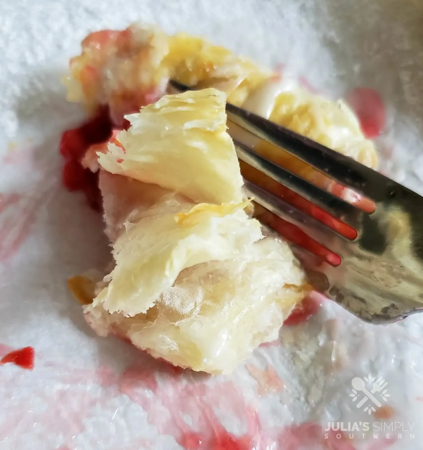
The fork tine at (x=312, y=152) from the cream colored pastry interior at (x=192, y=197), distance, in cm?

approximately 2.4cm

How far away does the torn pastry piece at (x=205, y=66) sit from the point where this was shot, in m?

approximately 0.145m

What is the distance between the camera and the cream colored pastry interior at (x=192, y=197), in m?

approximately 0.131m

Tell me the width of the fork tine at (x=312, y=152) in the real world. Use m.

approximately 0.004m

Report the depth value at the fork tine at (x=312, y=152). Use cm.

approximately 13.6cm

